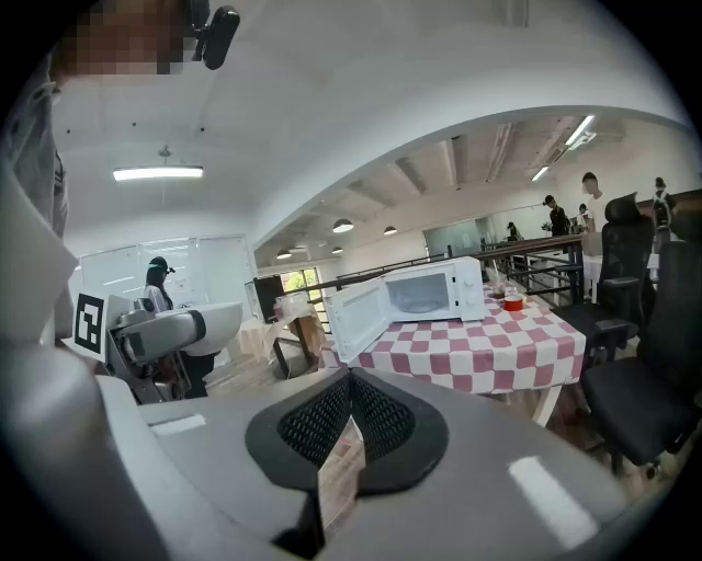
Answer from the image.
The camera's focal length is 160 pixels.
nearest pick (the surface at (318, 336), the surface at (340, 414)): surface at (340, 414)
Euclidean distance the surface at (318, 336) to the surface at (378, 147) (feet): 7.9
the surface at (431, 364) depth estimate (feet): 1.6
